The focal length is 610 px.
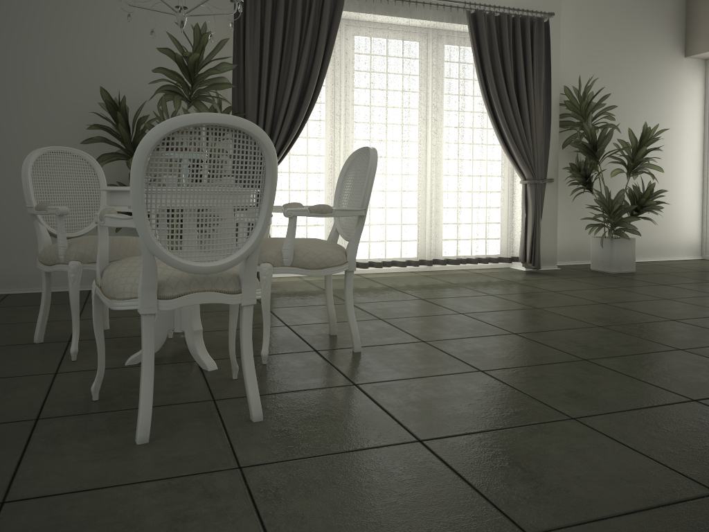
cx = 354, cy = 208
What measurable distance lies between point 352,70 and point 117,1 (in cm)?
207

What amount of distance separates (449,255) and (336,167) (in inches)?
57.6

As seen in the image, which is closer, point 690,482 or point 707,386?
point 690,482

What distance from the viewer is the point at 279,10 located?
5232mm

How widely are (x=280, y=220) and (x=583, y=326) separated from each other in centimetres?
276

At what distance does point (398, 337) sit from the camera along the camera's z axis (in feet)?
11.3

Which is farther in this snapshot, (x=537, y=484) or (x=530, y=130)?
(x=530, y=130)

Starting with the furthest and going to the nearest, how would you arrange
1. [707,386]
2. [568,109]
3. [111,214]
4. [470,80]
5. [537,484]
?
[568,109] > [470,80] > [707,386] > [111,214] > [537,484]

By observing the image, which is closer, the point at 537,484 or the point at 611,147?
the point at 537,484

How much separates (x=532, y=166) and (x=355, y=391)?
13.6 ft

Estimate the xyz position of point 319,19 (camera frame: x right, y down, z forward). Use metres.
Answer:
(-0.31, -1.67, 5.40)

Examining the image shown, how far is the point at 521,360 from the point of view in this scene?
2.97 meters

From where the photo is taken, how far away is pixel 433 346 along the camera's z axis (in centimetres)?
323

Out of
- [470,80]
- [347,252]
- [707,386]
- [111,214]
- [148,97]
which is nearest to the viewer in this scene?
[111,214]

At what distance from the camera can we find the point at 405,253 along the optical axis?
585cm

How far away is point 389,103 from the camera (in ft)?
19.2

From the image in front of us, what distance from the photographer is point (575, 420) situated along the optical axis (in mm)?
2187

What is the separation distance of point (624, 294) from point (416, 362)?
2.76 metres

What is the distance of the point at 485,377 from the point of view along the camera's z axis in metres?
2.70

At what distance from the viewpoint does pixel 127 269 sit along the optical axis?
217 cm

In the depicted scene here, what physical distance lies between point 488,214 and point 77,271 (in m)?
4.23

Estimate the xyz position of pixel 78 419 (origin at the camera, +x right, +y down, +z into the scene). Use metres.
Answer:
(-0.98, 0.75, 2.17)

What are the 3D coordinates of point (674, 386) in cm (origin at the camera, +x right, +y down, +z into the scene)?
(136, 75, 259)
